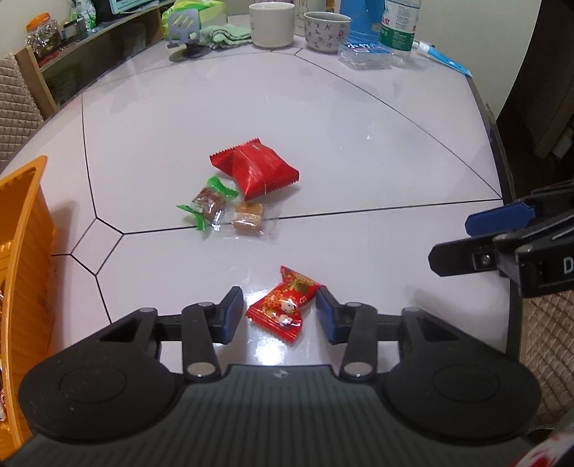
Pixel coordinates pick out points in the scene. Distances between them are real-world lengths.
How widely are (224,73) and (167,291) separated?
33.5cm

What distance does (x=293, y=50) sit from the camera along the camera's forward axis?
1.356 ft

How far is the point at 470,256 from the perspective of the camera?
0.369 feet

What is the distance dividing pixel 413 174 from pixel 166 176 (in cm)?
24.2

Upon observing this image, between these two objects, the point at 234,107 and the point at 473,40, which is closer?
the point at 234,107

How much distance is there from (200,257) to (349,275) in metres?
0.110

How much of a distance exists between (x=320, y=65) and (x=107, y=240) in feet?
1.281

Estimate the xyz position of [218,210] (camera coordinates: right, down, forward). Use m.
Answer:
(-0.048, -0.013, 0.203)

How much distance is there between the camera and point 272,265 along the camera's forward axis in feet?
0.625

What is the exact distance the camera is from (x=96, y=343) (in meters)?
0.061

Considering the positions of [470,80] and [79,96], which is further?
[470,80]

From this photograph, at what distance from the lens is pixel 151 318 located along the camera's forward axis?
87 mm

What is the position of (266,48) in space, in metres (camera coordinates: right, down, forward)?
(-0.027, -0.333, 0.420)

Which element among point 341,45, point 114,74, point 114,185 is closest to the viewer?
point 114,185

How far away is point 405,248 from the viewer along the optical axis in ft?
0.647

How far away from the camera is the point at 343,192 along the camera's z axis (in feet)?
0.744

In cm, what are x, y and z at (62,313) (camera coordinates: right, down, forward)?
(-18.3, 7.3, 16.1)

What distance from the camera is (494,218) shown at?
150 mm

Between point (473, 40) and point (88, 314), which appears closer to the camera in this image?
point (88, 314)

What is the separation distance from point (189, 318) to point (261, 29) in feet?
1.573

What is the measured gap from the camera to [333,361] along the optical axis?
0.153m

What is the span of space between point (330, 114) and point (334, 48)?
0.210m

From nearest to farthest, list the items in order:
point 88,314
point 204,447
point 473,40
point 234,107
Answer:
1. point 204,447
2. point 88,314
3. point 234,107
4. point 473,40
